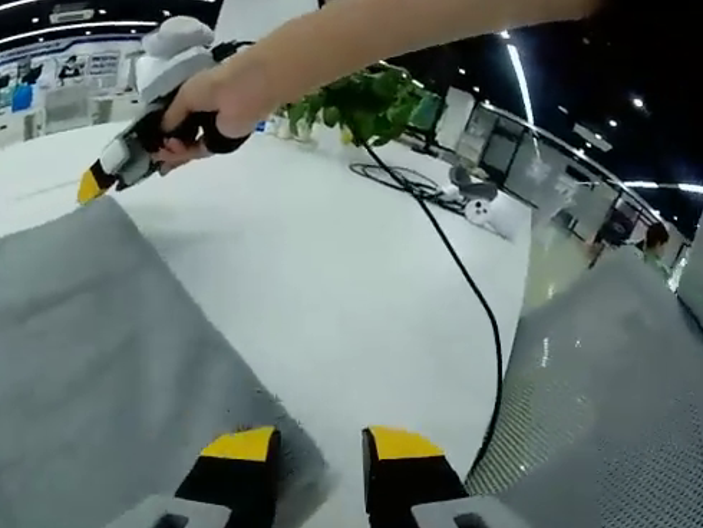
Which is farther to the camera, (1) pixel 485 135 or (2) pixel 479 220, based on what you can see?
(1) pixel 485 135

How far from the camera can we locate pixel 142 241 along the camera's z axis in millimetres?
237

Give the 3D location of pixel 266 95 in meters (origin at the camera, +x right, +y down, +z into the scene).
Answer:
(-0.056, -0.116, 0.178)

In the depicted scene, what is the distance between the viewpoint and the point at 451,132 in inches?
231.45

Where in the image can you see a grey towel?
[43,373]

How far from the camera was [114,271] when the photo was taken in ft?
0.638

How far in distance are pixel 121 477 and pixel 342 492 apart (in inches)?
4.39

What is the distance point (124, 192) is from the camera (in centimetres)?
31.1

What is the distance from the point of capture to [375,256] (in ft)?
1.148

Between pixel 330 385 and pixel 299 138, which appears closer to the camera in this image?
pixel 330 385

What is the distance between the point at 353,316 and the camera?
245 mm

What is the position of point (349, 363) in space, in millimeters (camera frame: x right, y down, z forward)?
(-1, 68, 199)

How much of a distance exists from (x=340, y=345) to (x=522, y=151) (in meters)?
6.680

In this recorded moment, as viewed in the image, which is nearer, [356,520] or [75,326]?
[356,520]

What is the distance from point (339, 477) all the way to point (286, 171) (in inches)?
20.30

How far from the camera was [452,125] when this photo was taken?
5825 mm

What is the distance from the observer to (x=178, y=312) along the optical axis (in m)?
0.187

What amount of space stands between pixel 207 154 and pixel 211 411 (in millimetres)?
211
